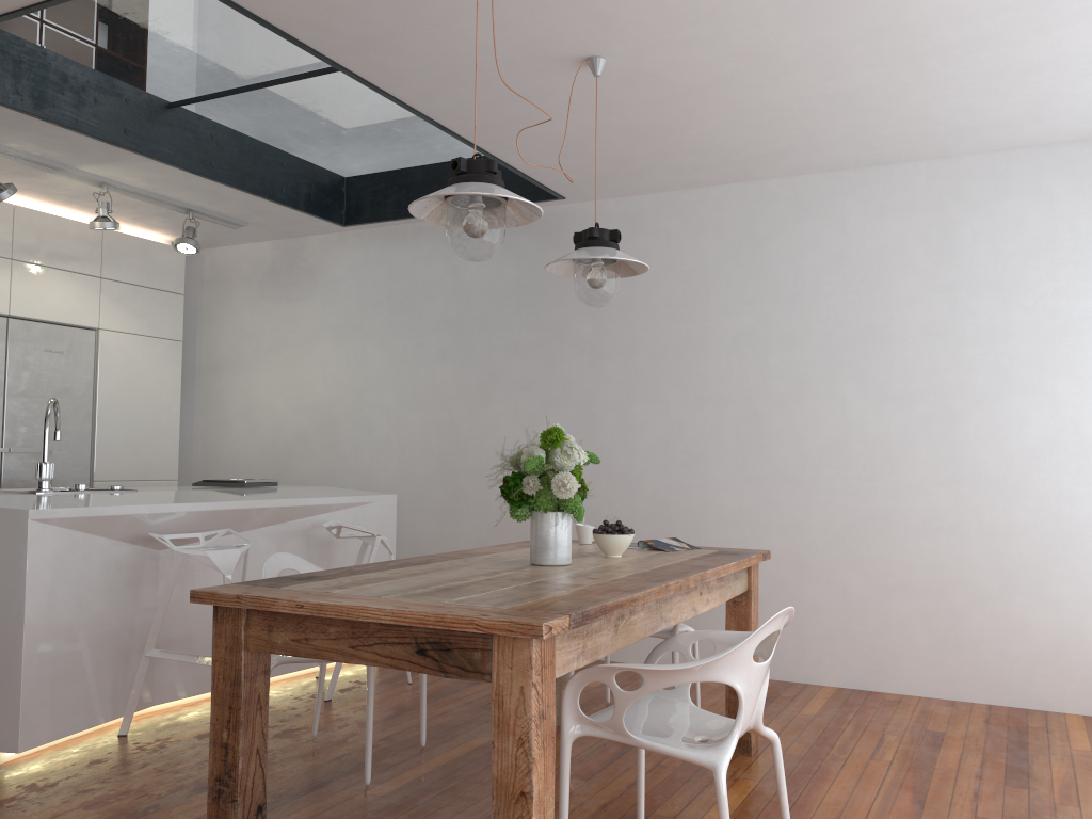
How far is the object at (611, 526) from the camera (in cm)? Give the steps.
Opposite edges: (593, 529), (634, 530)
True size ≈ 13.8 cm
Size in the image = √((634 − 593)² + (530 − 529)²) = 41 px
Focal length ≈ 950 px
Depth = focal length × true size ÷ size in the image = 950 × 13.8 ÷ 41 = 319.8 cm
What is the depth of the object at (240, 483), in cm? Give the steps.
Opposite edges: (192, 483), (278, 483)
True size ≈ 45.4 cm
Size in the image = 278 − 192 = 86 px
Depth = focal length × true size ÷ size in the image = 950 × 45.4 ÷ 86 = 501.5 cm
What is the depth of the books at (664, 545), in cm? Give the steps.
Opposite edges: (637, 547), (699, 547)
True size ≈ 23.4 cm
Size in the image = 699 − 637 = 62 px
Depth = focal length × true size ÷ size in the image = 950 × 23.4 ÷ 62 = 358.5 cm
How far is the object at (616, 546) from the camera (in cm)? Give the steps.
Opposite edges: (593, 535), (634, 536)
True size ≈ 14.1 cm
Size in the image = √((634 − 593)² + (536 − 535)²) = 41 px
Depth = focal length × true size ÷ size in the image = 950 × 14.1 ÷ 41 = 326.7 cm
